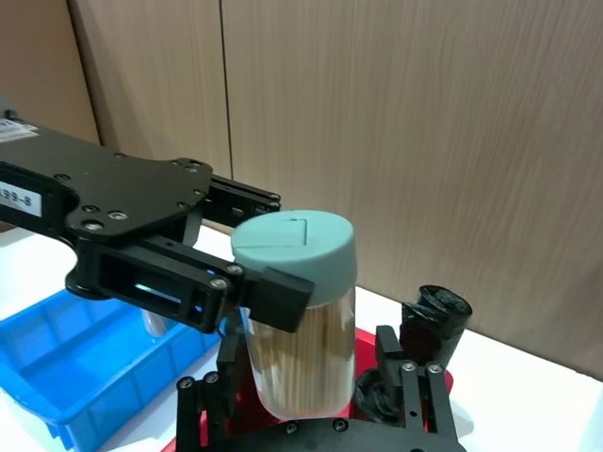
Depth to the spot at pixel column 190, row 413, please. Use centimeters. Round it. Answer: 11
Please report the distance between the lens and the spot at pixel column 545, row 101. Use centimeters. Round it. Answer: 37
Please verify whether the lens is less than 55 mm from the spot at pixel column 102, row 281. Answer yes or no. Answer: no
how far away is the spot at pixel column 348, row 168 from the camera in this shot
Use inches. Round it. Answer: 21
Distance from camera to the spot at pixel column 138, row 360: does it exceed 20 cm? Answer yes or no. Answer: yes
